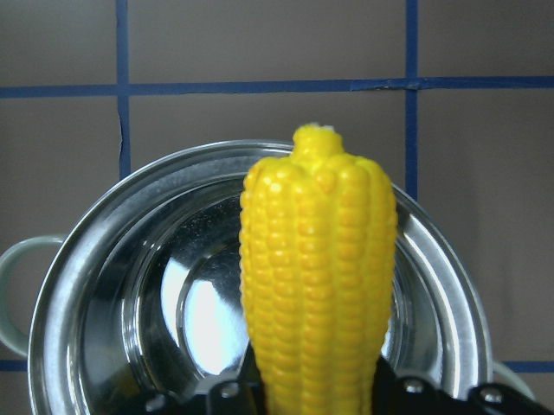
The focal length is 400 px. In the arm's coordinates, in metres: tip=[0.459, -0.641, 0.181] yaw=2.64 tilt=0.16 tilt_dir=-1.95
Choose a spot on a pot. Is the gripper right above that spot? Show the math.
Pot: pixel (137, 315)
Spot straight below the gripper: (308, 353)
Gap right in the picture ≈ -0.112 m
Gap up in the picture ≈ -0.006 m (measured in the arm's xy plane; from this camera angle, the point appears above the landing spot)
Picture right, in the arm's axes = (cos(yaw), sin(yaw)) = (cos(2.64), sin(2.64)) = (-0.877, 0.481)
Picture up, in the arm's axes = (-sin(yaw), cos(yaw)) = (-0.481, -0.877)
Move = gap right · picture right + gap up · picture up = -0.112 · (-0.877, 0.481) + (-0.006) · (-0.481, -0.877) = (0.101, -0.049) m
Target = tip + move = (0.459, -0.641) + (0.101, -0.049) = (0.560, -0.690) m
Length of the move = √(0.101² + (-0.049)²) = 0.112 m
Lined up (within 0.02 m)? 0.112 ≥ 0.02, so no
